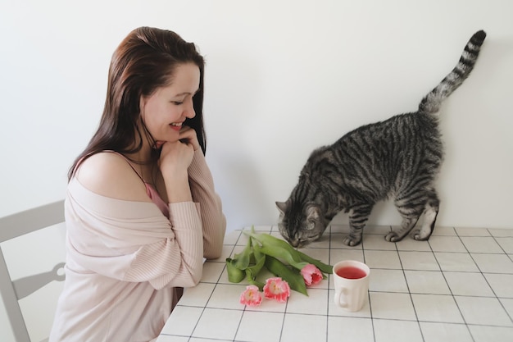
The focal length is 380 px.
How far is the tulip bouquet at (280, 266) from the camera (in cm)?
109.7
